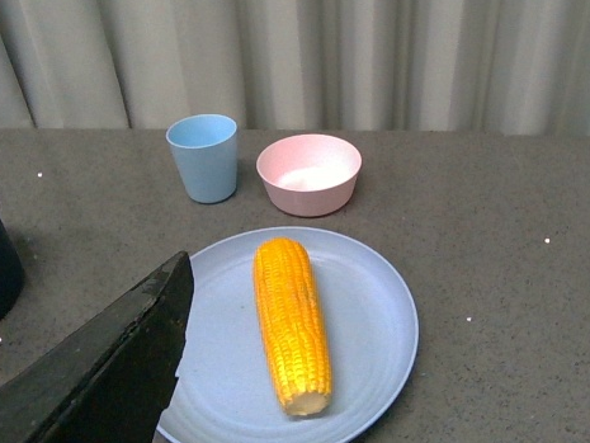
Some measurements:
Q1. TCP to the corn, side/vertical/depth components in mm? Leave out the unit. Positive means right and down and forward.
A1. [-52, 231, 186]

